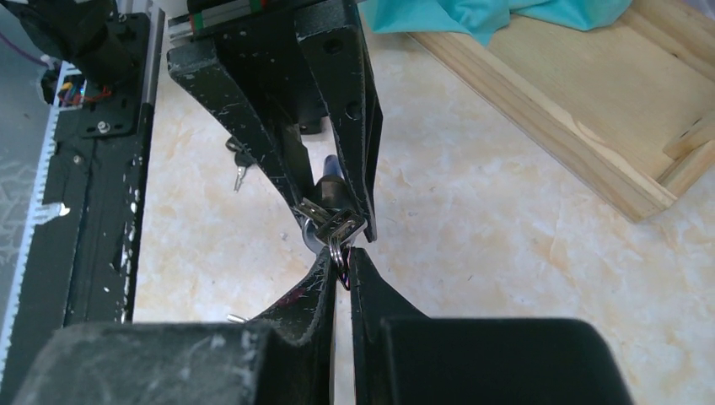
The photo places the point at (411, 106) at a depth of 456mm.
The point at (411, 106) lies at a distance from the point at (154, 272) of about 357mm.
For the point at (282, 106) versus the point at (693, 179), the deeper object is the point at (693, 179).
